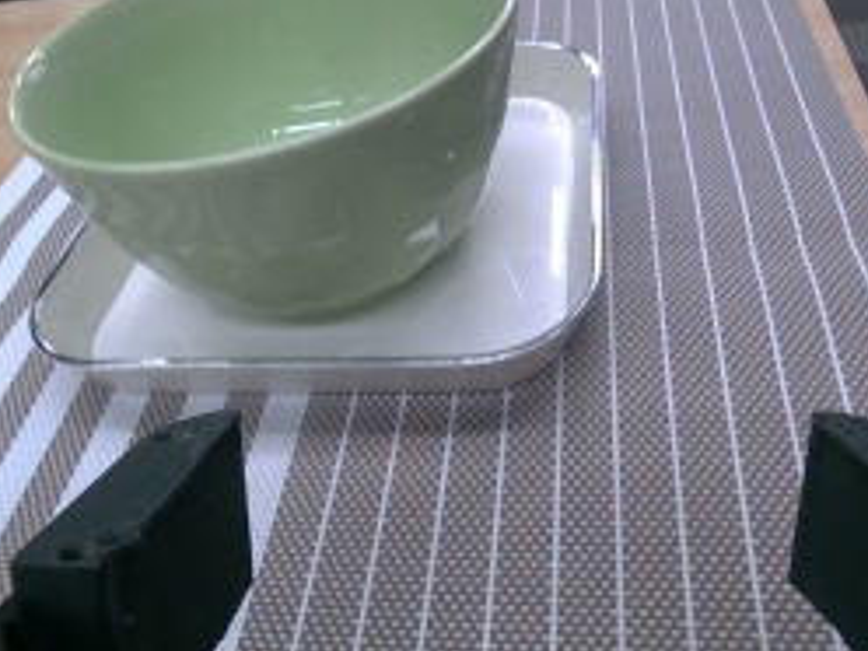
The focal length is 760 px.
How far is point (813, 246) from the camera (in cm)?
20.4
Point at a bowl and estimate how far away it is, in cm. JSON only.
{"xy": [264, 124], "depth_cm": 25.0}
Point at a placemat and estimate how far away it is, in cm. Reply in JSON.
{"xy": [526, 649], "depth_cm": 14.5}
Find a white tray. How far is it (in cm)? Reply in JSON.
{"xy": [470, 330], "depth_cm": 20.2}
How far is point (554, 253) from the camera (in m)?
0.216
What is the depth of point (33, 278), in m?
0.248
